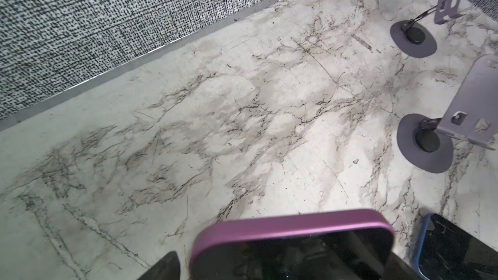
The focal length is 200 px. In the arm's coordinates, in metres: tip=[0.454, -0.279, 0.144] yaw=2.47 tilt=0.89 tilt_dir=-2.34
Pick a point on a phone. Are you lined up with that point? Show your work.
Phone: pixel (455, 261)
Spot straight below the gripper: (262, 250)
Gap right in the image ~ 0.215 m
Gap up in the image ~ -0.012 m
Image right, in the arm's axes = (cos(yaw), sin(yaw)) = (cos(2.47), sin(2.47)) = (-0.783, 0.622)
Image up, in the arm's axes = (-sin(yaw), cos(yaw)) = (-0.622, -0.783)
Move = gap right * image right + gap up * image up = 0.215 * (-0.783, 0.622) + (-0.012) * (-0.622, -0.783) = (-0.161, 0.143) m
Target = tip + move = (0.454, -0.279) + (-0.161, 0.143) = (0.293, -0.136) m
Distance to move = sqrt((-0.161)**2 + 0.143**2) = 0.215 m
Lined up (within 0.02 m)? 0.215 >= 0.02, so no
